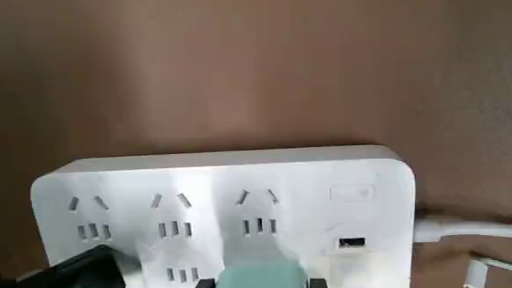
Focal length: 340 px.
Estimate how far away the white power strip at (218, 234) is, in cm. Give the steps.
Physical span ~ 18.2 cm
Opposite edges: (42, 239), (412, 230)
Apparent span = sqrt((412 - 42)**2 + (239 - 230)**2) = 370 px
Distance = focal length * physical span / apparent span = 340 * 18.2 / 370 = 16.7 cm
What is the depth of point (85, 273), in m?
0.155
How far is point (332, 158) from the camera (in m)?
0.156
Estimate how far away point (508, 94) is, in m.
0.170
